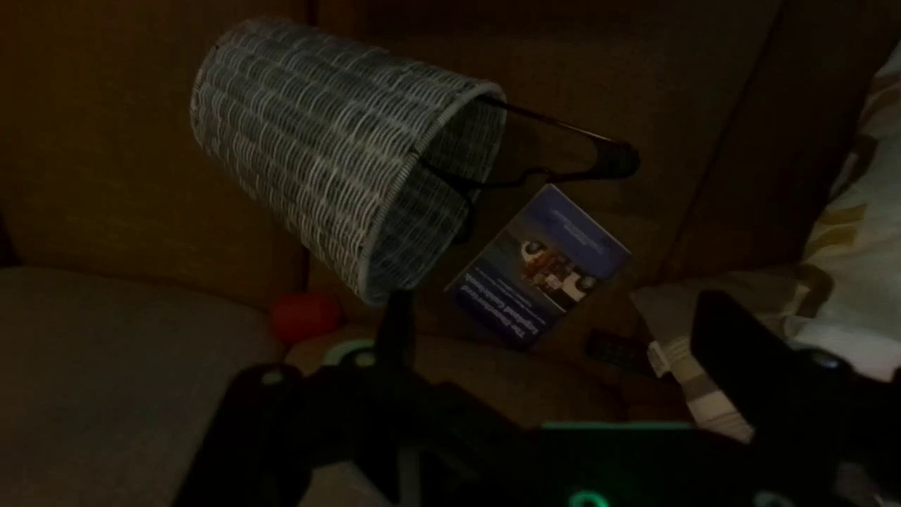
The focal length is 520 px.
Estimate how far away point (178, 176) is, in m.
0.790
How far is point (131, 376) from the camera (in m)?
0.747
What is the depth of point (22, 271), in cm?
88.0
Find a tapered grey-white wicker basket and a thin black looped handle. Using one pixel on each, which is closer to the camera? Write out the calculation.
Tapered grey-white wicker basket: at (345, 151), depth ≈ 50.2 cm
Thin black looped handle: at (616, 160), depth ≈ 60.7 cm
Depths: 50.2 < 60.7
Closer to the camera: tapered grey-white wicker basket
